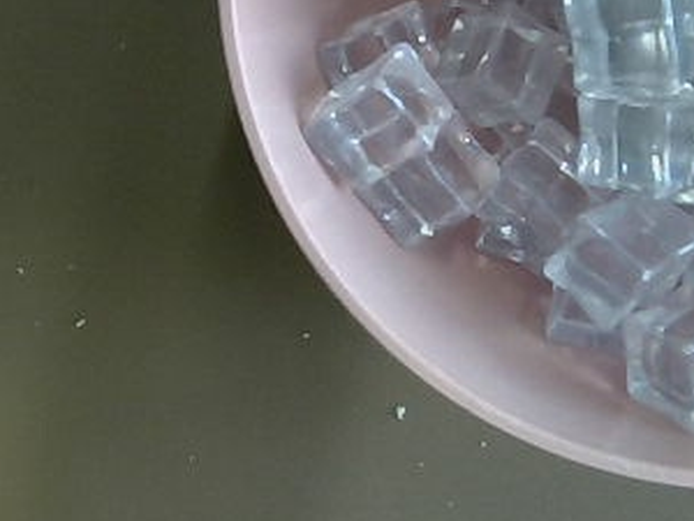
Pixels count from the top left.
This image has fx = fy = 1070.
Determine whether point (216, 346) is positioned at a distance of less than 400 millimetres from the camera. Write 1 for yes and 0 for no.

1

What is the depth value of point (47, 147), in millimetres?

316 millimetres.

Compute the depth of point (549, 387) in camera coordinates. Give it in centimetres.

23.4 centimetres.

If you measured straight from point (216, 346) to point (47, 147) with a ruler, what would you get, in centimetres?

7.8 centimetres.

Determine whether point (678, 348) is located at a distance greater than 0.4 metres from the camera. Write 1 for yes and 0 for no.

0

